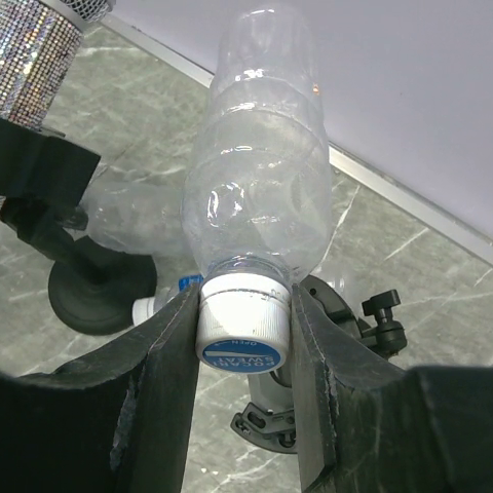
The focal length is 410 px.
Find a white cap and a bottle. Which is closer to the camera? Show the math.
White cap: at (242, 338), depth ≈ 11.6 cm
Bottle: at (256, 202), depth ≈ 14.7 cm
Compare the depths: 11.6 < 14.7
Answer: white cap
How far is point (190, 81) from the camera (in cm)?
52.8
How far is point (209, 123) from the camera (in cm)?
17.1
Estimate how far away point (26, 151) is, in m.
0.213
